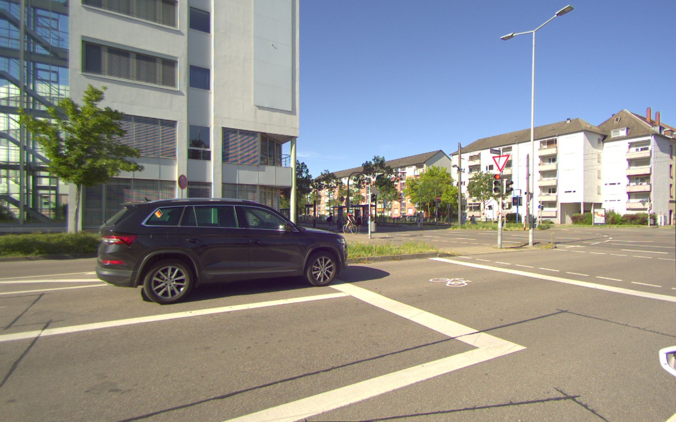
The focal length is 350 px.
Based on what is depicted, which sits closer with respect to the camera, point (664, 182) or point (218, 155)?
point (218, 155)

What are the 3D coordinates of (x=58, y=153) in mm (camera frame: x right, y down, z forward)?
(-12383, -2532, 15236)

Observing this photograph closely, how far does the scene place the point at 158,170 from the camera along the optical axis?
20648mm

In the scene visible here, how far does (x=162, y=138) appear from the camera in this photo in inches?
914

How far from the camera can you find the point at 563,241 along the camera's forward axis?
58.9 feet

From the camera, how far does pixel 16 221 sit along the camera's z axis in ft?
67.4

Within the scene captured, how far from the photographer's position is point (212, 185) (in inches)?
872

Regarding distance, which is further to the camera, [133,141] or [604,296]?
[133,141]

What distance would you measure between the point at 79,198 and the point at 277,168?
454 inches

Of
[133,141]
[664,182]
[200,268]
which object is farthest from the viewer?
[664,182]

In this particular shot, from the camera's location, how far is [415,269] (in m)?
8.80

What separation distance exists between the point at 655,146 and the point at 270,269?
73.4m

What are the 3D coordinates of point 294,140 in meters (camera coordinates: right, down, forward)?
(-3.35, -5.08, 25.18)

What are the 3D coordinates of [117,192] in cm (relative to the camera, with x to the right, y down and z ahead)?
(-1270, -117, 1973)

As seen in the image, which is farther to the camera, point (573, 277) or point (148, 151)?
point (148, 151)

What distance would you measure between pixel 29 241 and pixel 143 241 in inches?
394

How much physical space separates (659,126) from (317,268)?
75.9 meters

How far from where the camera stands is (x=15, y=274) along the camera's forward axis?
7679 millimetres

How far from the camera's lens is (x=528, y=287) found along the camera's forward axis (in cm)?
692

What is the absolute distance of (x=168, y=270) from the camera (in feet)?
18.1

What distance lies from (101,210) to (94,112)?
621cm

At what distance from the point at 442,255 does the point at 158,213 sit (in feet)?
29.0

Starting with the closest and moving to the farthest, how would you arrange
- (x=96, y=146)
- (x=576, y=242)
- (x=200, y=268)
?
(x=200, y=268) → (x=96, y=146) → (x=576, y=242)
